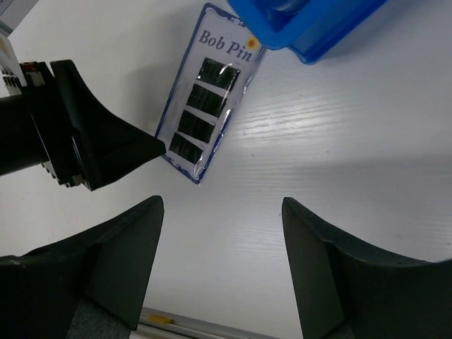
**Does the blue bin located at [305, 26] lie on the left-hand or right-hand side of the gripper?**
Right.

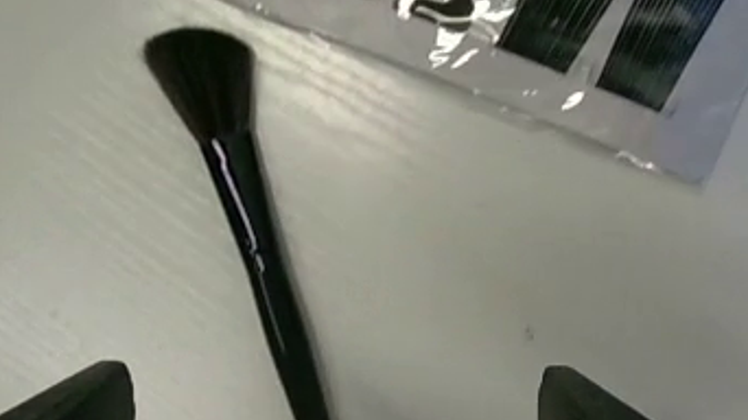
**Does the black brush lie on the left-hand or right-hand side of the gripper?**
Left.

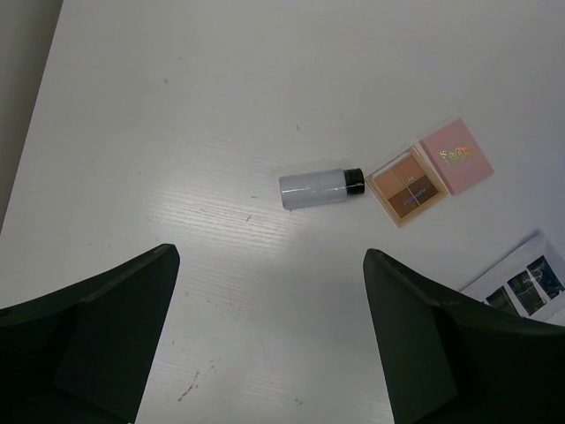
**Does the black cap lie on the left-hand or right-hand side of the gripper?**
Right.

